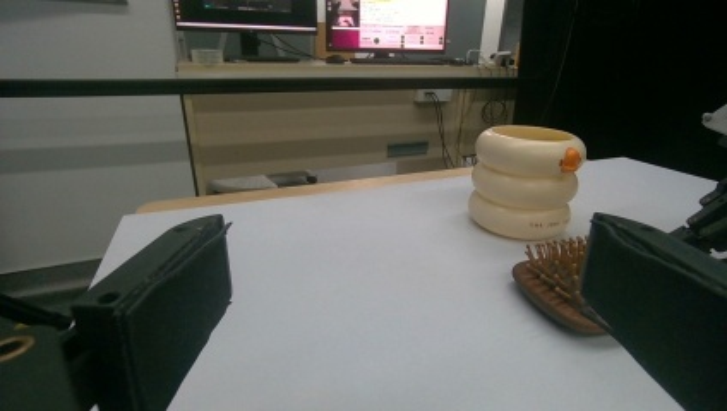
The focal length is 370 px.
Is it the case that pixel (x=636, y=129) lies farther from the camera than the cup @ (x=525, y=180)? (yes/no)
Yes.
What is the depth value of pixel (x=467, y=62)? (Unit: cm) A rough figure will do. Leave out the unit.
179
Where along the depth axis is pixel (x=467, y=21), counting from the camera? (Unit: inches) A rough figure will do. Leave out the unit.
180
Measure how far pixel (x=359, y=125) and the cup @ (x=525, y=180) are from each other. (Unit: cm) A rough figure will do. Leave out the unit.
130
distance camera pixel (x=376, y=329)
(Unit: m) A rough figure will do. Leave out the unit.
0.25
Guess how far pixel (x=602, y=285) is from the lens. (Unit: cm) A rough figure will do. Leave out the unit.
8
